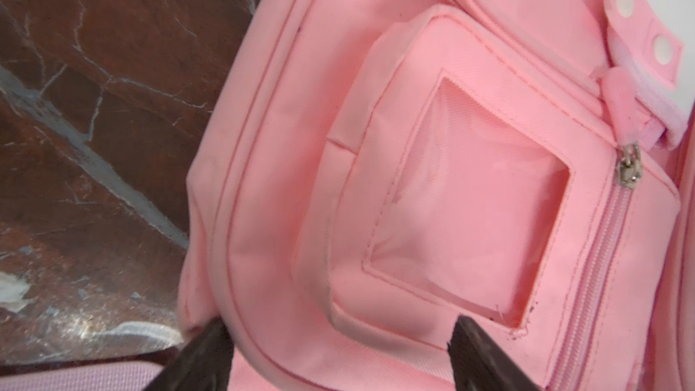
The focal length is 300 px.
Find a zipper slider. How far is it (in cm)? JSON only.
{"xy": [618, 82], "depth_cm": 12.1}
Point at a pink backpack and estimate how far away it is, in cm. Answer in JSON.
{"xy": [480, 145], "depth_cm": 11.3}
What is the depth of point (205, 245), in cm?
8.9
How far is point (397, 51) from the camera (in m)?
0.094
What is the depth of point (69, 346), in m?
0.116
